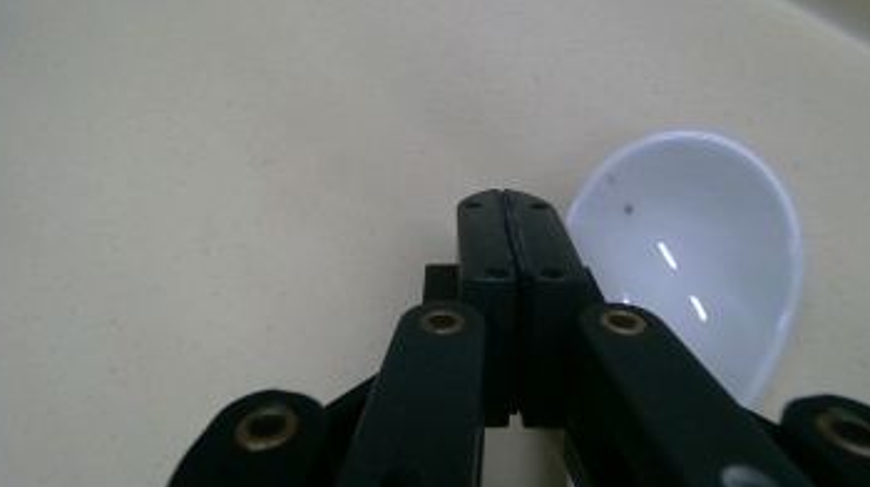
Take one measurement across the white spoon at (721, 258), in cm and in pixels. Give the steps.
True size ≈ 5.1 cm
Edges: (602, 165), (794, 315)
Apparent size = √((794 - 602)² + (315 - 165)²) = 244 px
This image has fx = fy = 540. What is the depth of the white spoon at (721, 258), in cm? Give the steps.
Distance from the camera = focal length · true size / apparent size = 540 · 5.1 / 244 = 11.3 cm
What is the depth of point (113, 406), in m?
0.111
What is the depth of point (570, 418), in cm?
7.7
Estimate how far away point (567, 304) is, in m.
0.077
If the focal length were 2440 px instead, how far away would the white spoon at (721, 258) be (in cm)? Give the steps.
Distance from the camera = focal length · true size / apparent size = 2440 · 5.1 / 244 = 51.0 cm
